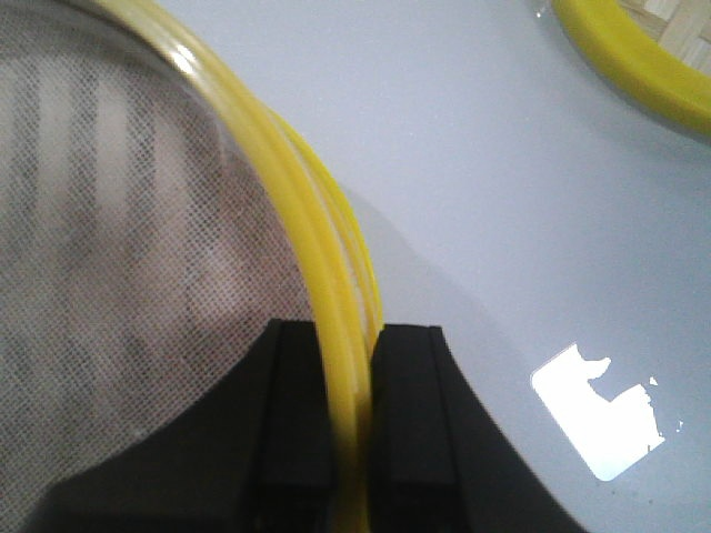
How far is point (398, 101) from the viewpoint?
0.821 feet

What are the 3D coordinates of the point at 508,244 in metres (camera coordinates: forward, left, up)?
(0.240, -0.067, -0.001)

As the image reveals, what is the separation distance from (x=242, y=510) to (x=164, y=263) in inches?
3.87

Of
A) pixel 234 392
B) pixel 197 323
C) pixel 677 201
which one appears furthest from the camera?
pixel 677 201

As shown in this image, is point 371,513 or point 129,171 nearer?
point 371,513

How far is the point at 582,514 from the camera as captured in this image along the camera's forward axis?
0.732 feet

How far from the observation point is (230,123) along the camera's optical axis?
0.320 feet

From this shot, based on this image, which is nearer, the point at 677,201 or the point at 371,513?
the point at 371,513

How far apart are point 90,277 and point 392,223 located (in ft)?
0.42

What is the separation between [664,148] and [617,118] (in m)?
0.03

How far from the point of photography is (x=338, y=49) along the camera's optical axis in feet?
0.83

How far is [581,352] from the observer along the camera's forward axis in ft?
0.76

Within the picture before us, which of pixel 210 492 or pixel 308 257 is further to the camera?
pixel 308 257

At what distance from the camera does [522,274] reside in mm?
238

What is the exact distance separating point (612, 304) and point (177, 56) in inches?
8.12

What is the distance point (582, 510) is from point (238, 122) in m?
0.21

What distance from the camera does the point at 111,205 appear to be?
5.98 inches

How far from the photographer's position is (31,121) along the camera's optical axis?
15.1 cm

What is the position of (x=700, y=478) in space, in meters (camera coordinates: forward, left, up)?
(0.225, -0.141, -0.097)

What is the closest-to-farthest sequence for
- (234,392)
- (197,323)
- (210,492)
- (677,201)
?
(210,492) < (234,392) < (197,323) < (677,201)

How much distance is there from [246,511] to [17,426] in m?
0.12

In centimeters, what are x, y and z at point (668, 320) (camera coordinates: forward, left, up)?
(23.4, -13.3, -3.4)

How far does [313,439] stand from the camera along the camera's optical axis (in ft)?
0.26
